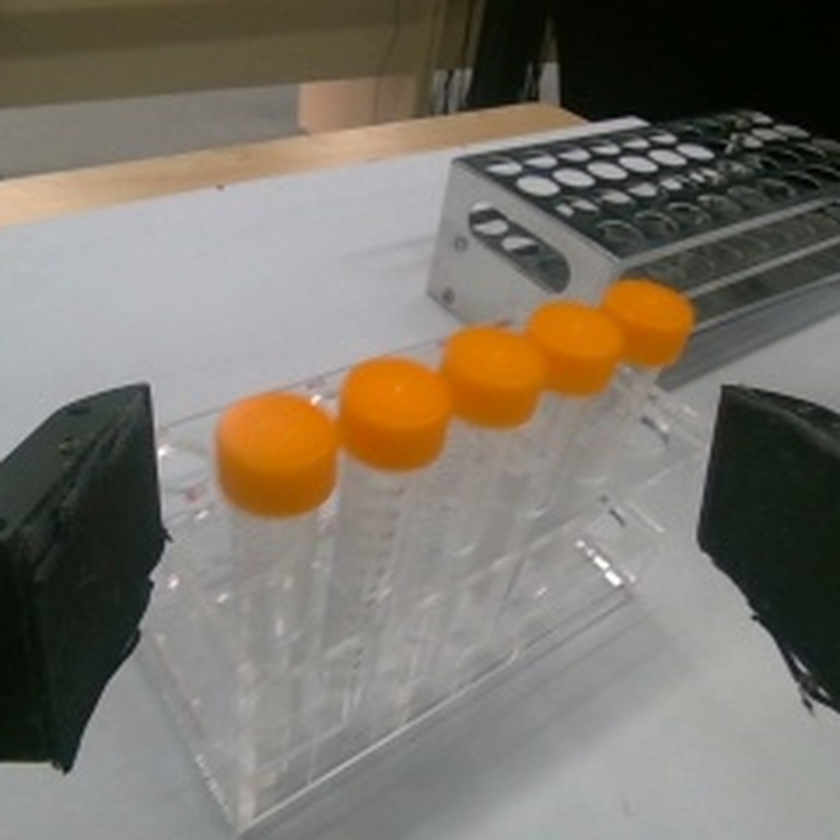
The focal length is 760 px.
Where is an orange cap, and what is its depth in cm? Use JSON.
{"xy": [274, 435], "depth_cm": 12.6}
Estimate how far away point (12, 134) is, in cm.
219.2
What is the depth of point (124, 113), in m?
2.40
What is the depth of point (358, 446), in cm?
13.6
